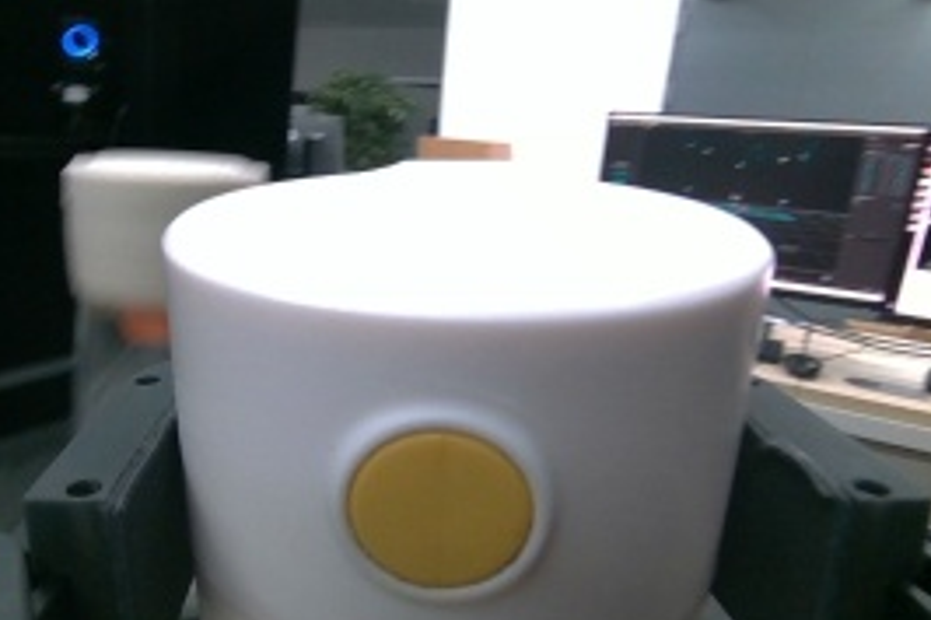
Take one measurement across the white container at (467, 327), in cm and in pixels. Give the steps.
Actual span ≈ 5.3 cm
Edges: (187, 471), (729, 471)
Span in the image = 729 - 187 = 542 px
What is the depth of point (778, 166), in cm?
149.8
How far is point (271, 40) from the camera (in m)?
1.671
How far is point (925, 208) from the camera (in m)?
1.365
